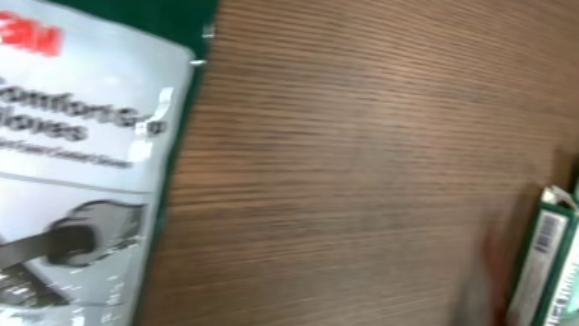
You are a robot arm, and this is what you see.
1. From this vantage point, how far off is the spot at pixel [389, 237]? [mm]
243 millimetres.
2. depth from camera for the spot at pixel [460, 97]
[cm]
24.5 centimetres.
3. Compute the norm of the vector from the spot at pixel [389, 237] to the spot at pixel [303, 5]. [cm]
12.0 centimetres.
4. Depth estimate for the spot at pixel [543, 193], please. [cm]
30.1 centimetres.
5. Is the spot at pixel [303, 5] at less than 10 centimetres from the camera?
No.
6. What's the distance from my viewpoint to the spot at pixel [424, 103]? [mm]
233 millimetres.
